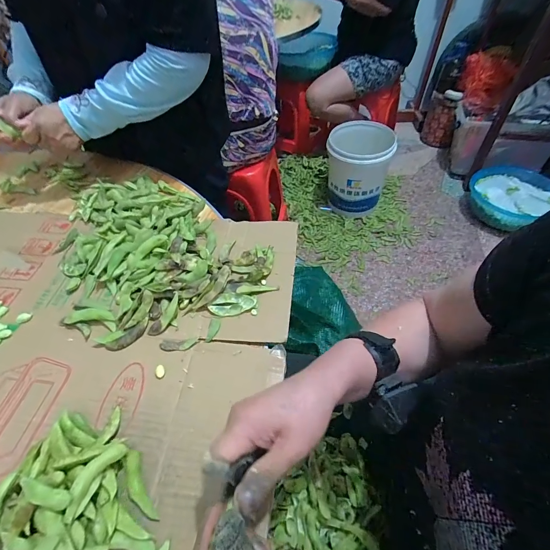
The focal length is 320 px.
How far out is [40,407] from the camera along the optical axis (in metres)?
0.357

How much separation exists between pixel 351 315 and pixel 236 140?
2.243 feet

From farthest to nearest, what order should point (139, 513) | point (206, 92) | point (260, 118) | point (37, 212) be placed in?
point (260, 118)
point (206, 92)
point (37, 212)
point (139, 513)

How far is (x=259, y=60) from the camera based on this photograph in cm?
90.4

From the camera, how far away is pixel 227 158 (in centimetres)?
105.4

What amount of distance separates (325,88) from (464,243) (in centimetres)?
95.6

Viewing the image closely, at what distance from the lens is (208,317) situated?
42.9 centimetres

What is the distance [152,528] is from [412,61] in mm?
2177

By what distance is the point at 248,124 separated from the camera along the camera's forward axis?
3.307ft

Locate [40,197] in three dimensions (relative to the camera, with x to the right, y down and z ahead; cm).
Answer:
(-45.7, -15.0, 61.5)

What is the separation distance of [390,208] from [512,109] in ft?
2.509

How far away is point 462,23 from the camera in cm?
169.7

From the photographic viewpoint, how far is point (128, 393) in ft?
1.200

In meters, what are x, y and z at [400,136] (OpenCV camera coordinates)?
(0.802, -0.887, 2.014)

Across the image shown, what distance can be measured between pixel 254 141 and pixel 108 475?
100.7 centimetres

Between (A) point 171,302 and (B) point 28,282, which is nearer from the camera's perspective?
(A) point 171,302

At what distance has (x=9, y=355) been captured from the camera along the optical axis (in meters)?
0.397

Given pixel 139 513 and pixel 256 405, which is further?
pixel 139 513

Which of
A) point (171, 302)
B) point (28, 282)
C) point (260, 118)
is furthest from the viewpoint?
point (260, 118)

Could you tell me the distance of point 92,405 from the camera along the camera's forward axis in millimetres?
359

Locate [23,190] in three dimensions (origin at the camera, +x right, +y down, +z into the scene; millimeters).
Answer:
(-505, -170, 635)

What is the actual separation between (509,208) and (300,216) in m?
0.913

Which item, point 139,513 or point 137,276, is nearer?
point 139,513
